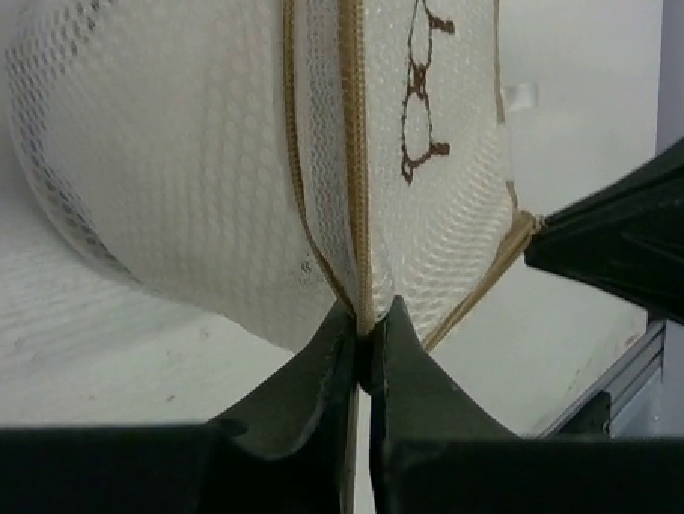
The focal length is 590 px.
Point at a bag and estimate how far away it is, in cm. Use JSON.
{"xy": [259, 130], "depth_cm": 13.7}
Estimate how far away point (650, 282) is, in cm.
22.8
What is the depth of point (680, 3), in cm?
69.6
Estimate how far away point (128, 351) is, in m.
0.229
